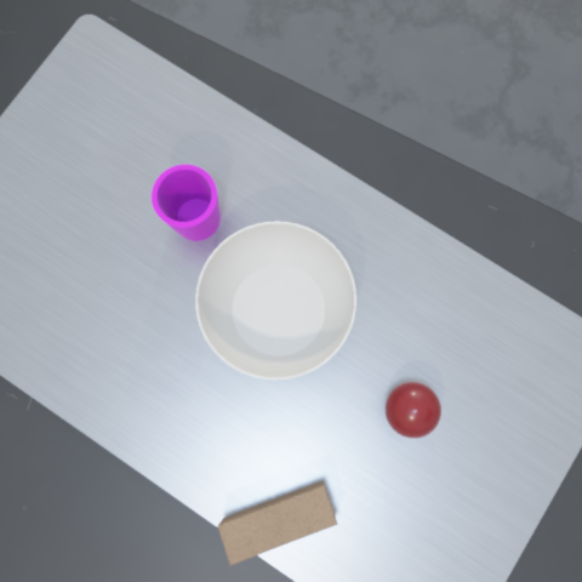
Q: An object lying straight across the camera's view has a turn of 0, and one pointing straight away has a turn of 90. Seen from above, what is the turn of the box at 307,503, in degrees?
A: 20 degrees
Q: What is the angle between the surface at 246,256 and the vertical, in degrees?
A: 29 degrees
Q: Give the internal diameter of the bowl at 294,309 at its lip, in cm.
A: 11.5 cm
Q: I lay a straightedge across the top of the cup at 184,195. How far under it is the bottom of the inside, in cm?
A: 5.6 cm
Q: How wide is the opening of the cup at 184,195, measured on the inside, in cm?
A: 4.1 cm
